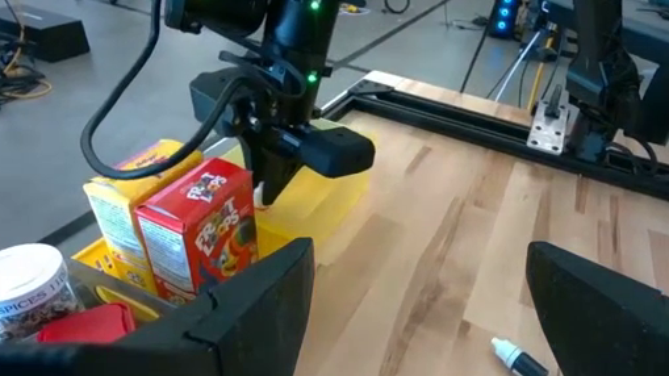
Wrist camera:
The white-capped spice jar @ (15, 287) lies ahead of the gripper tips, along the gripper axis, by 9.7 centimeters.
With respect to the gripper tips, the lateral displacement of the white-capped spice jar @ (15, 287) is 20.9 centimeters to the left.
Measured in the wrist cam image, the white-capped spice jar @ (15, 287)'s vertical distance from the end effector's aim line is 7.5 centimeters down.
